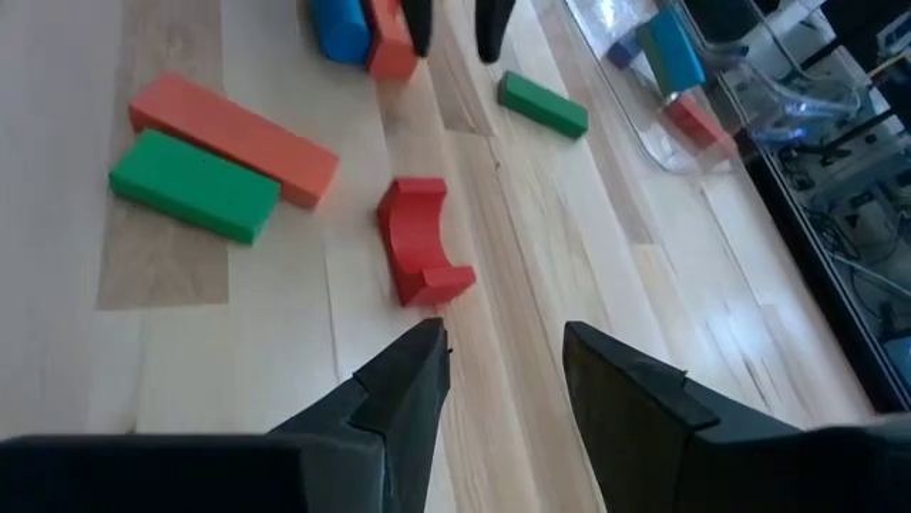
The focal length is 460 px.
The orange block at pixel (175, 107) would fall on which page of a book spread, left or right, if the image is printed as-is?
left
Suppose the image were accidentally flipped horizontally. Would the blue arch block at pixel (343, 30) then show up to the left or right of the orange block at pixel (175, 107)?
left
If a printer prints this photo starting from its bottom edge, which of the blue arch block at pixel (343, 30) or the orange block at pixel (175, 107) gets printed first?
the orange block
